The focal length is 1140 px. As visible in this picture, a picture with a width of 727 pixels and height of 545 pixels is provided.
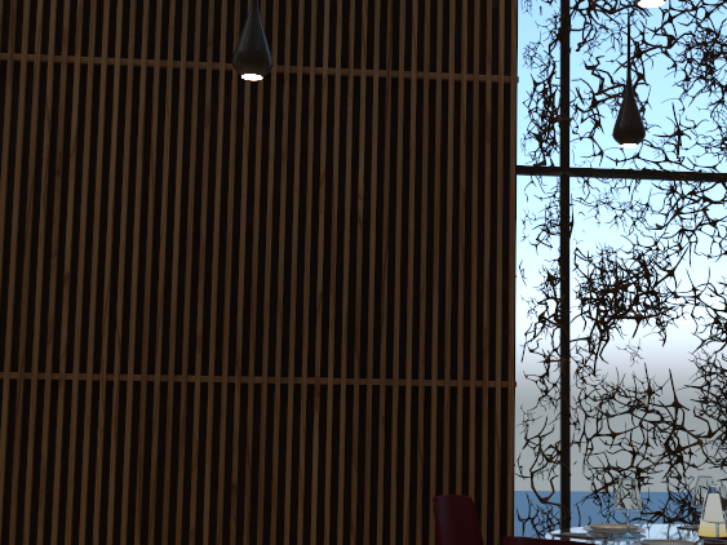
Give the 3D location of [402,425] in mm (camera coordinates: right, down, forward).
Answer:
(237, 932, 6957)

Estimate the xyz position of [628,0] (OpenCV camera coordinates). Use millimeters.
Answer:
(1813, -1862, 7772)

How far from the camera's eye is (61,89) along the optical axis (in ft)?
23.2

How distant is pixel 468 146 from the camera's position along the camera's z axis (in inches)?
283

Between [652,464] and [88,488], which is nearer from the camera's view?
[88,488]

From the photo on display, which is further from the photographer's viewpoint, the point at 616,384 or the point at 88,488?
the point at 616,384

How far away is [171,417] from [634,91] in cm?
352

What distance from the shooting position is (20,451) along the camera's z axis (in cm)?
682

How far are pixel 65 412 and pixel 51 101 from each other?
6.14 ft

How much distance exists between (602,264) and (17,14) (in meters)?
3.95

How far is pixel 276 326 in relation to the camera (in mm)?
6946

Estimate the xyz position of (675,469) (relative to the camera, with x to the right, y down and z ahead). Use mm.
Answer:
(2057, 1297, 7408)

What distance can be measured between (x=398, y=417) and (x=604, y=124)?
246 cm

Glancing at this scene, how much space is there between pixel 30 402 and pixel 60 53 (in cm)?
212

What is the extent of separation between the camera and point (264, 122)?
7144 millimetres

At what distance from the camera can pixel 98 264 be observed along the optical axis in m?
7.00

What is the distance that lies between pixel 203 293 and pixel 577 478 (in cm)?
269

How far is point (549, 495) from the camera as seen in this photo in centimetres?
736

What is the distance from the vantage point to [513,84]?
283 inches

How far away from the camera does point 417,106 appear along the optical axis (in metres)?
7.20
